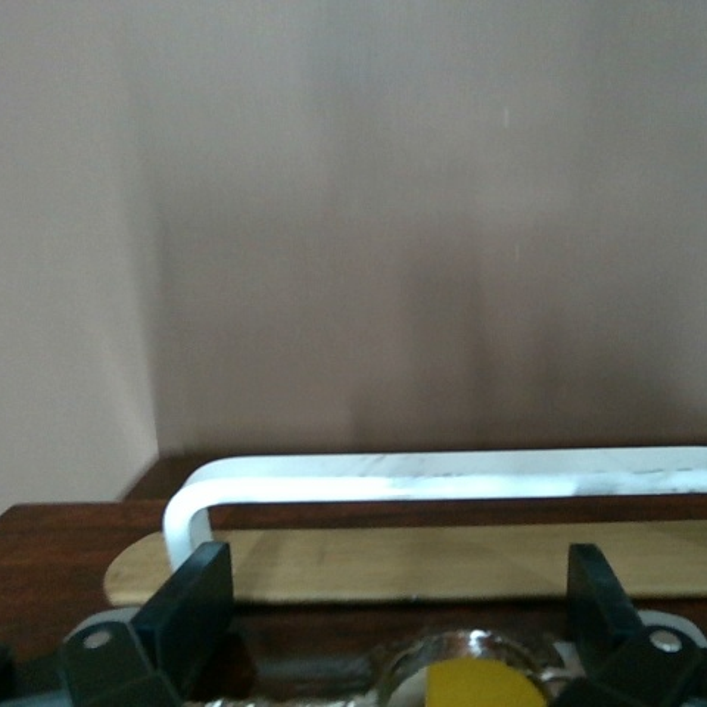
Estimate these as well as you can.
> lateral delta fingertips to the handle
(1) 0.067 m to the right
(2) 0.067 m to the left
1
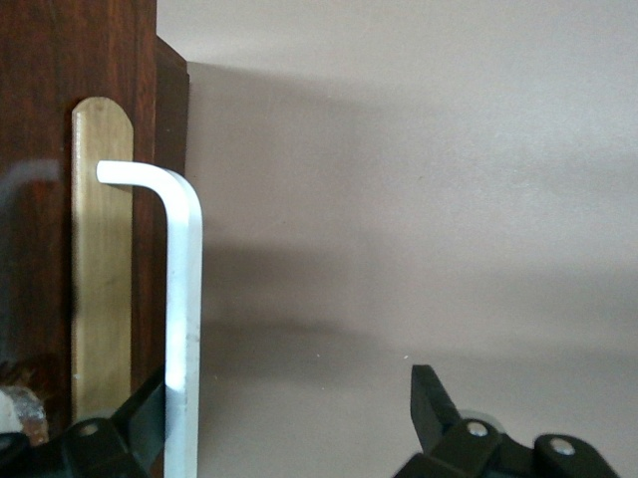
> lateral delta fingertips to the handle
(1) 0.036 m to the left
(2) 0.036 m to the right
1
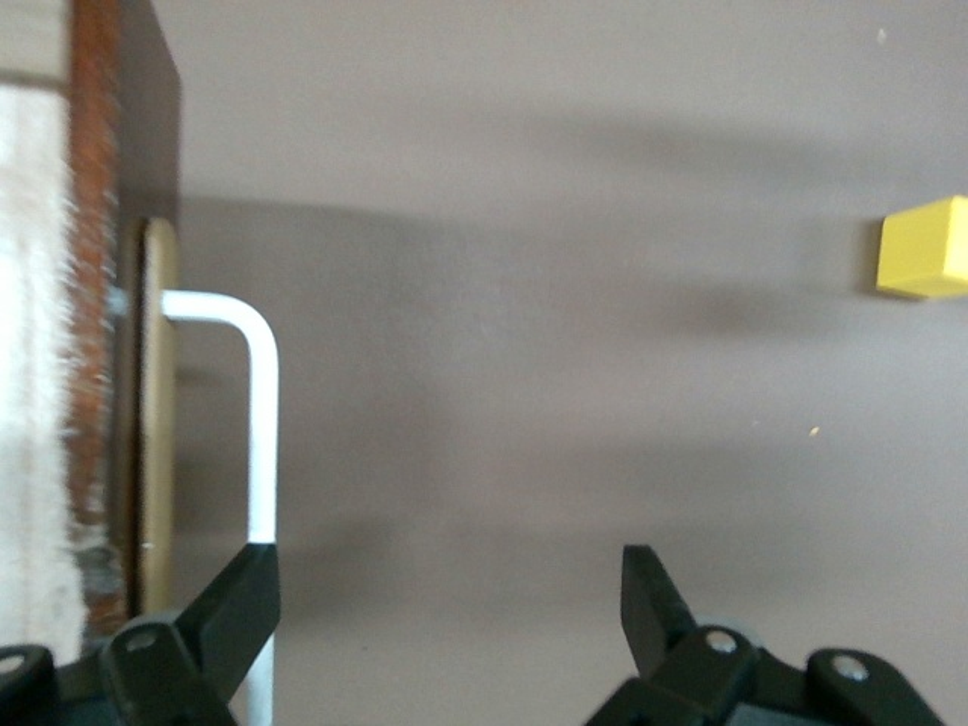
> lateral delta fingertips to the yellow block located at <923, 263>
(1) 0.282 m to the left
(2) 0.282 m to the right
2
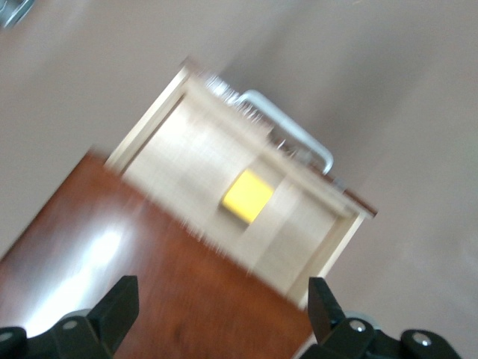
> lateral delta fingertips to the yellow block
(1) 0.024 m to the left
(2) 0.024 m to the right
2
